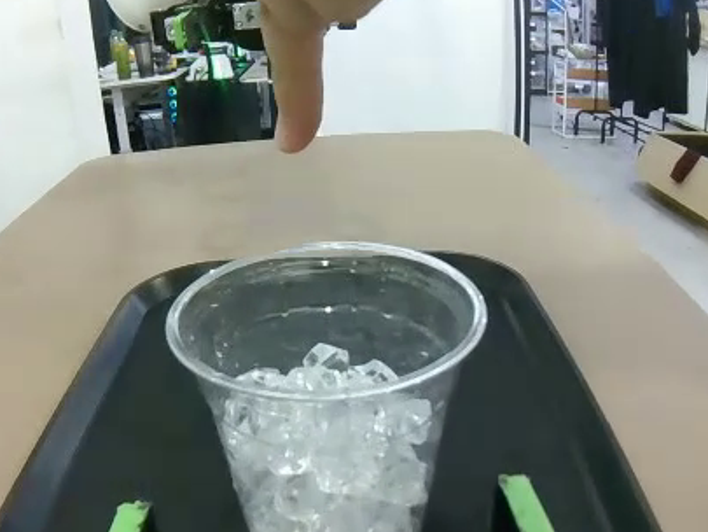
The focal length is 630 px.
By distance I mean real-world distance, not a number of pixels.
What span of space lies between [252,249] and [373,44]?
70.56 inches

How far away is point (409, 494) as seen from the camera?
186 mm

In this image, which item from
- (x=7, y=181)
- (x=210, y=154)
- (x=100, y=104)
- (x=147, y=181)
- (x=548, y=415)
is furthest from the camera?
(x=100, y=104)

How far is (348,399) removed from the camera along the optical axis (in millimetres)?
149

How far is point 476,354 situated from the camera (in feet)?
1.15

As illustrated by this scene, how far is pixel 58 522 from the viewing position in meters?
0.23

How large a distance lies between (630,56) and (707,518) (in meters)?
4.33

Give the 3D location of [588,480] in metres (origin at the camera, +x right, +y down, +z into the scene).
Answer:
(0.106, 0.093, 0.256)

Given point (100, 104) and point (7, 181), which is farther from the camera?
point (100, 104)

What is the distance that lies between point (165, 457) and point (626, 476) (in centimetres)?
20.7

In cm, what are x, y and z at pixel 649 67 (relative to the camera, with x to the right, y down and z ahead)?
(204.6, -135.9, 384.9)

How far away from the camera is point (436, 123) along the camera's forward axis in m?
2.25

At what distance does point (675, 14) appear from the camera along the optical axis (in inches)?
140.79

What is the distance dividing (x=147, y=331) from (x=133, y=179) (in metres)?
0.36

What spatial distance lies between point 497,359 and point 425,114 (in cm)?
198.4

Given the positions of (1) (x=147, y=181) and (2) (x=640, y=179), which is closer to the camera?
(1) (x=147, y=181)

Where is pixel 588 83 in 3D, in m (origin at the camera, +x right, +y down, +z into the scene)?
(1.876, -1.445, 4.621)

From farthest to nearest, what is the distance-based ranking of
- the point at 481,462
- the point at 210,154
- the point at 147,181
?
the point at 210,154 > the point at 147,181 > the point at 481,462

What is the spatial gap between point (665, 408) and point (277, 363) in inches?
8.42

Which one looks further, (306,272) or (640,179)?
(640,179)

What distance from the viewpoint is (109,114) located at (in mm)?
2472

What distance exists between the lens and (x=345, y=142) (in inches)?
31.38

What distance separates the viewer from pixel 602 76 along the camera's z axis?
4.58m
